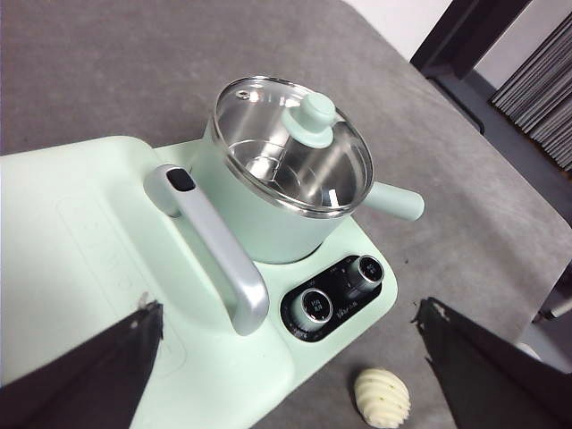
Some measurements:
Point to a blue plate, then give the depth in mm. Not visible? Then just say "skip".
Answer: skip
